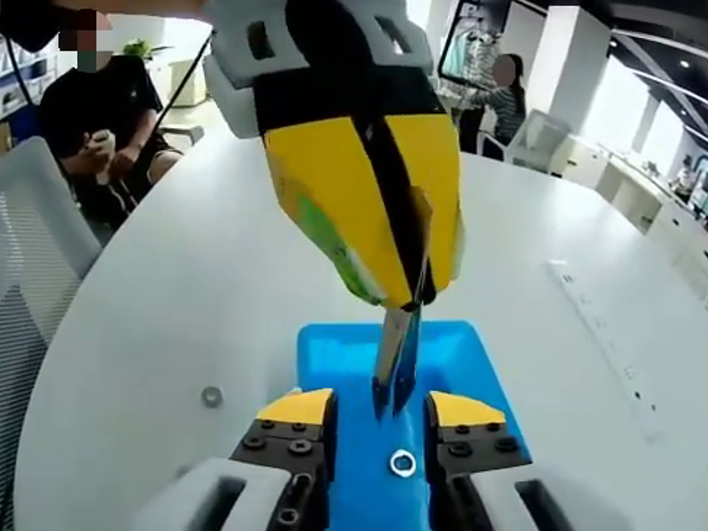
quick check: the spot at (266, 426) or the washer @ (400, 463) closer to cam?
Out of the spot at (266, 426) and the washer @ (400, 463), closest to the camera is the spot at (266, 426).
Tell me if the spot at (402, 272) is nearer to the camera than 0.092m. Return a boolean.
true
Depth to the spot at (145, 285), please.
The estimated depth of the spot at (145, 285) from the camera is 245mm.
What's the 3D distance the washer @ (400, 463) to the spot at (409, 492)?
As the crow flies, the washer @ (400, 463) to the spot at (409, 492) is 22mm.
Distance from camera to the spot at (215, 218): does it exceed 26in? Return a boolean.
false
